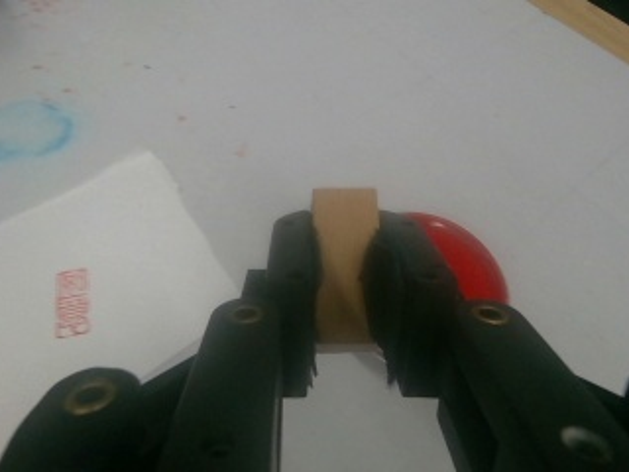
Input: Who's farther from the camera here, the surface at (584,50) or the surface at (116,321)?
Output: The surface at (584,50).
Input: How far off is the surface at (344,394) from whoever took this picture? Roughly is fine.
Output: 7 inches.
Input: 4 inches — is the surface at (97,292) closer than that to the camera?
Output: Nope.
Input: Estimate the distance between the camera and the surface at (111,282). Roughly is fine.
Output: 8 inches.
